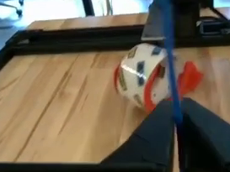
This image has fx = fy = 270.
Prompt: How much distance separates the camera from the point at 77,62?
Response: About 526 millimetres.

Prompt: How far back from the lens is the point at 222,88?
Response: About 395 millimetres.

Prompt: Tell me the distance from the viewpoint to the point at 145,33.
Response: About 523 millimetres.

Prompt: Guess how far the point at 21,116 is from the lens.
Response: About 428 millimetres.

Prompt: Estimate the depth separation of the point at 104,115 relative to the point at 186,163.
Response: About 309 millimetres.

